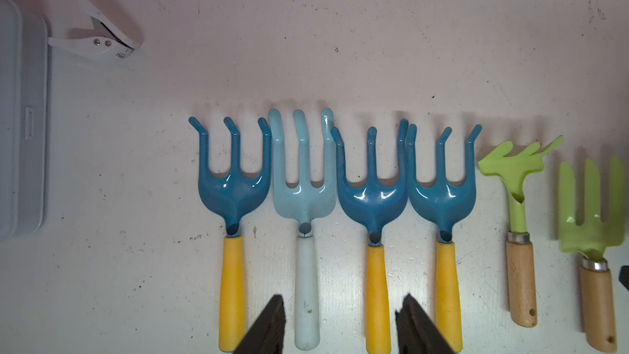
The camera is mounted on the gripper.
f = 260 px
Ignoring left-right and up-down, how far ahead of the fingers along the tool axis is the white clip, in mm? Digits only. 189
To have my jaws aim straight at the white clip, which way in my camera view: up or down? up
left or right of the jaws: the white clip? left
